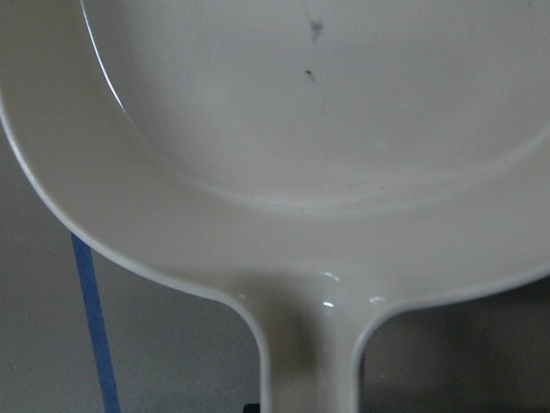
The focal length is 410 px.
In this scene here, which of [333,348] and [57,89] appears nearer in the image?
[333,348]

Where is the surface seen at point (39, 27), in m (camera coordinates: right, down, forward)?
(-0.094, -0.071, 0.162)

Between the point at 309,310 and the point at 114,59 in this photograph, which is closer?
the point at 309,310

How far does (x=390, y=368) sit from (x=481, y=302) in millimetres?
49

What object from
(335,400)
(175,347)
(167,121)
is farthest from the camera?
(175,347)

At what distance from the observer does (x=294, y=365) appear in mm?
133

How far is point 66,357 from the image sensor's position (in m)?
0.23

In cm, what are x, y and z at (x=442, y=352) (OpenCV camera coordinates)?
(7.3, 6.3, 17.6)

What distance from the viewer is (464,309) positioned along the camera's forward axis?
0.17 metres

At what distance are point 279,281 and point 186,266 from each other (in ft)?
0.11

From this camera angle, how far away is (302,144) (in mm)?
165

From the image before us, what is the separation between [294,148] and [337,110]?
2.2 centimetres

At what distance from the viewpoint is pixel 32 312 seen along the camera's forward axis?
0.735 feet

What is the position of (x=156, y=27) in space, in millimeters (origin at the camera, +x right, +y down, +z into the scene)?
(-49, -74, 170)

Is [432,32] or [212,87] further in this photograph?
[212,87]

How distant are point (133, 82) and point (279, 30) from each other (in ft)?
0.22

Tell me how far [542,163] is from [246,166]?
10.9 centimetres

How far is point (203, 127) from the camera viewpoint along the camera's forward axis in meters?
0.17

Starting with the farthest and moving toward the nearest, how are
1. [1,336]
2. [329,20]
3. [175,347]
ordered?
[1,336]
[175,347]
[329,20]

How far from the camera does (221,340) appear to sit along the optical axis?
0.20m

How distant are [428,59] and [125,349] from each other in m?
0.20

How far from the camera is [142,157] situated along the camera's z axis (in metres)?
0.17

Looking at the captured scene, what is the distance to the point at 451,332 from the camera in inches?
6.83
